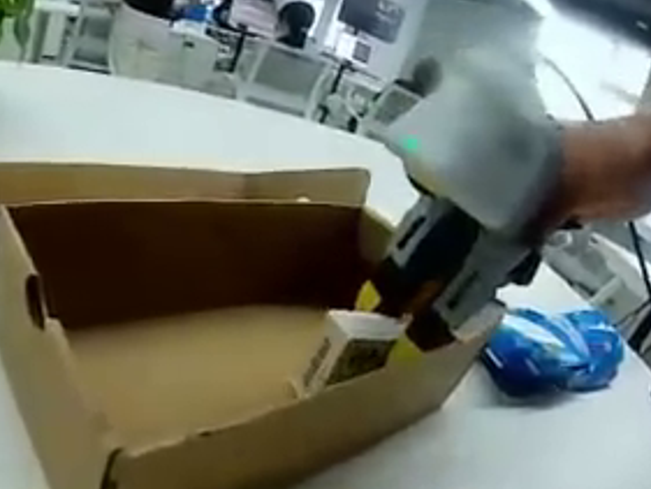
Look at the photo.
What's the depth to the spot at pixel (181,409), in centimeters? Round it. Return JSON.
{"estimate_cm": 25}
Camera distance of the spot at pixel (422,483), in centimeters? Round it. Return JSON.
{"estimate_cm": 28}
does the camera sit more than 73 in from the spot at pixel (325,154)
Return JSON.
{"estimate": false}
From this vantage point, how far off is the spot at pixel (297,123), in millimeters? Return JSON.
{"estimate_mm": 1131}
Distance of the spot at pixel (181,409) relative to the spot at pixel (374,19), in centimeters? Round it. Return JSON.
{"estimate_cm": 367}
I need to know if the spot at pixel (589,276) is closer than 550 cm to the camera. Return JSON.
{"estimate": true}
